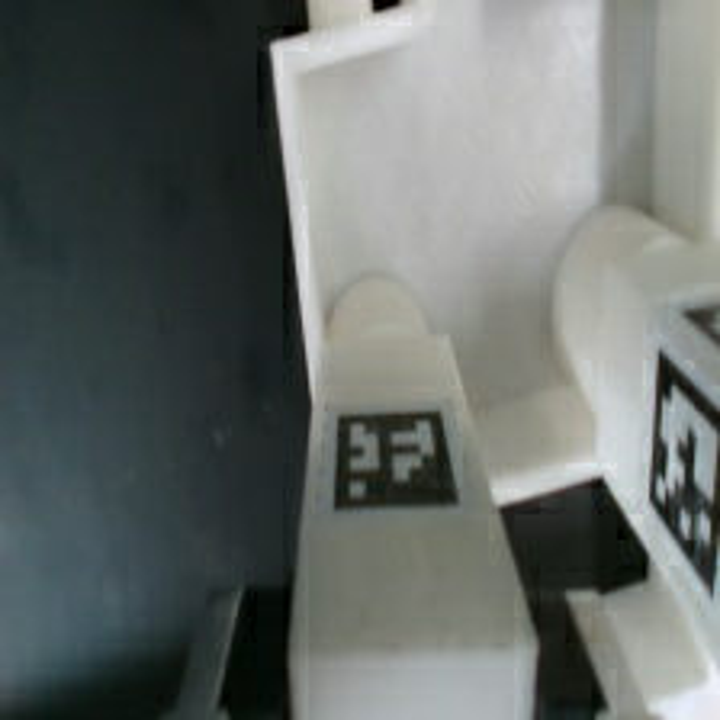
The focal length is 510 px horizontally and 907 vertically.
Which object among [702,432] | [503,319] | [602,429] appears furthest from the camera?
[503,319]

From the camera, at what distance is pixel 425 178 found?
0.141 meters

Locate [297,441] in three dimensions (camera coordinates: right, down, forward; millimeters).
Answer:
(-21, 15, 154)

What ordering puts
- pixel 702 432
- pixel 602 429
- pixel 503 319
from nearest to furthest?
pixel 702 432 < pixel 602 429 < pixel 503 319

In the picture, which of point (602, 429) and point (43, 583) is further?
point (43, 583)

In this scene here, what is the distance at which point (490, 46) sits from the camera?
5.32 inches

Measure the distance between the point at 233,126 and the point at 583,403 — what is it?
107 millimetres

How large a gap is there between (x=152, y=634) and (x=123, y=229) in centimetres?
7.4

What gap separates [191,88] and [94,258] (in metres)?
0.038

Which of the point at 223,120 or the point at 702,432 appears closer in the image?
the point at 702,432

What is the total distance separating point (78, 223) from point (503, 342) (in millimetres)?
120

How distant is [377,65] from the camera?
134mm

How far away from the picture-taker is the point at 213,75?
0.132m

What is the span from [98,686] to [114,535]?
0.106 ft

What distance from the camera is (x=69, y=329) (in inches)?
5.59

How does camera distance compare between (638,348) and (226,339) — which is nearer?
(638,348)

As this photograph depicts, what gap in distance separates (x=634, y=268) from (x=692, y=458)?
1.27 inches

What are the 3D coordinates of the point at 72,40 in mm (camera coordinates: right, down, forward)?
(-74, -44, 128)

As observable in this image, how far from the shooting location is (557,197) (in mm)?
144

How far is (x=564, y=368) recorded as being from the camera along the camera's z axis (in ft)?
0.490

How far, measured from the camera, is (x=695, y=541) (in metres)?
0.095

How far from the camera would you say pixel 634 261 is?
0.393 ft

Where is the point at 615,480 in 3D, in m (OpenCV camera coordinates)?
(0.060, 0.017, 0.122)
